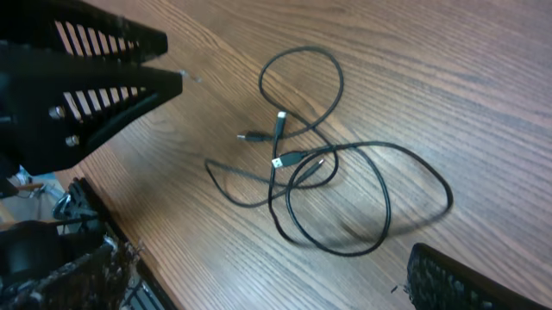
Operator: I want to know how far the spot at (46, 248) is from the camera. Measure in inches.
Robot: 13.9 inches
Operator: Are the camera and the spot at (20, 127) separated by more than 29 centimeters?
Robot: No
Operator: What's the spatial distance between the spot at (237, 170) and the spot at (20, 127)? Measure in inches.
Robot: 11.4 inches
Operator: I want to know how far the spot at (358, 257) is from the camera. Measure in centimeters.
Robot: 32.6 centimeters
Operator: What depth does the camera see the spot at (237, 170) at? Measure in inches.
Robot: 15.9 inches
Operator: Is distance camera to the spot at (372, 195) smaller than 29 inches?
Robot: Yes
